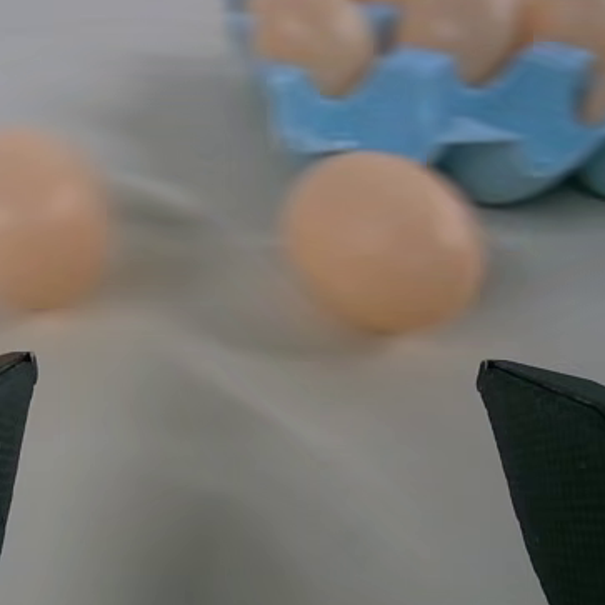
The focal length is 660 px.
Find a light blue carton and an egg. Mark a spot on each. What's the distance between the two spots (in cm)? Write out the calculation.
Light blue carton: at (510, 139), depth ≈ 17.5 cm
Egg: at (385, 250), depth ≈ 14.1 cm
Gap across the image ≈ 5.6 cm
Depth gap = 17.5 - 14.1 = 3.4 cm
Distance = √(gap across the image² + depth gap²) = √(5.6² + 3.4²) = 6.6 cm
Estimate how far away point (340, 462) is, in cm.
12.4
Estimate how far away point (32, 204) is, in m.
0.145
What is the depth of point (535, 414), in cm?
8.7
